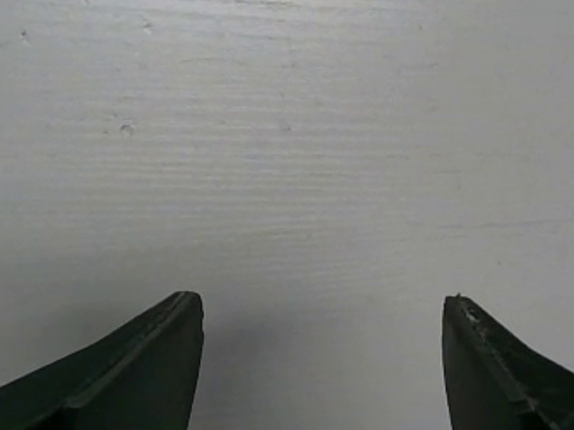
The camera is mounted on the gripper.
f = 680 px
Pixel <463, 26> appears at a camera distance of 246 millimeters.
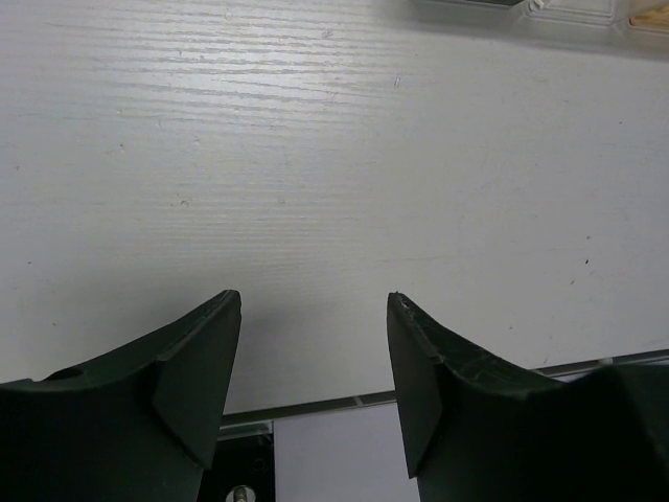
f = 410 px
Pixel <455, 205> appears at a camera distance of 269 millimeters.
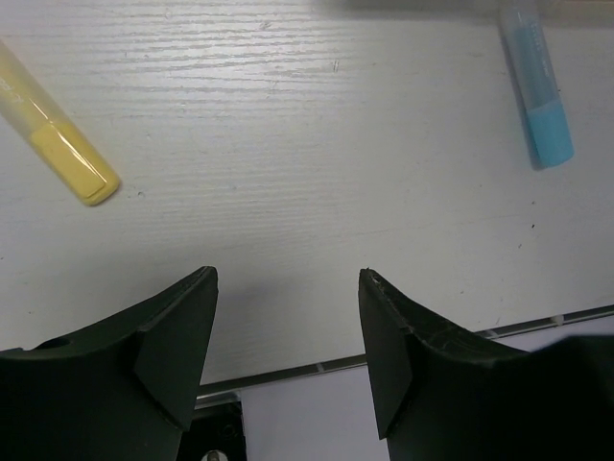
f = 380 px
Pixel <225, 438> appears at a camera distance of 265 millimeters.
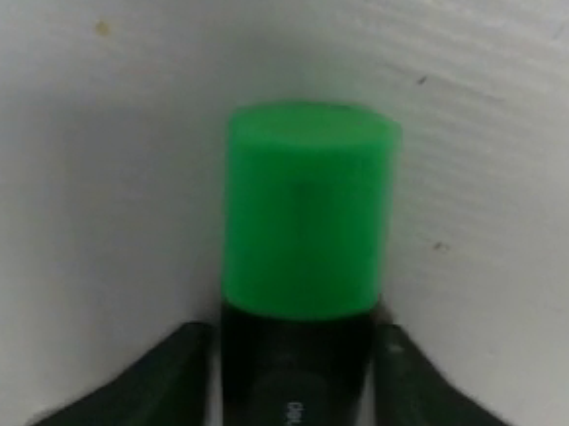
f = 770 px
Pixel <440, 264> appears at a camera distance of 141 millimeters.
